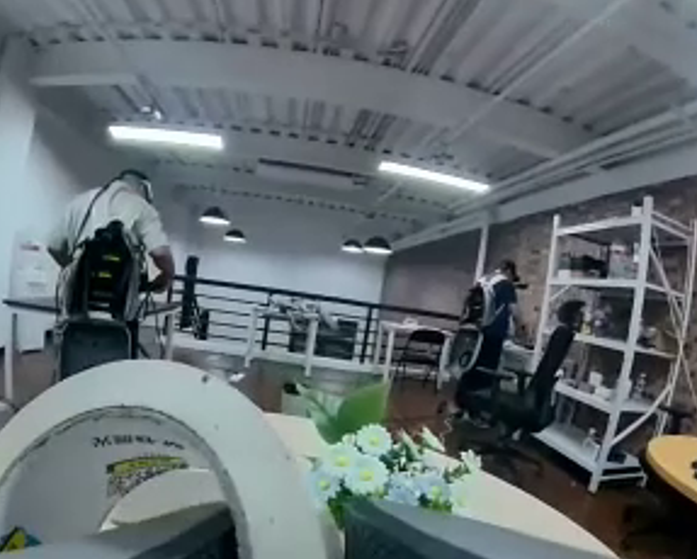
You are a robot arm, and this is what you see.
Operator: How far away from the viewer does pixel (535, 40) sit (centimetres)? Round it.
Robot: 225 cm
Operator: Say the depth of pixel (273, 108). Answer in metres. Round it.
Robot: 3.88 m
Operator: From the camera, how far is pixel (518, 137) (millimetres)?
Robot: 3127 mm
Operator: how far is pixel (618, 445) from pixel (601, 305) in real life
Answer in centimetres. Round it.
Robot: 114 cm
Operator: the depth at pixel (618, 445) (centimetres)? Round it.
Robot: 229 cm
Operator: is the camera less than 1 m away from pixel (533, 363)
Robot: nope
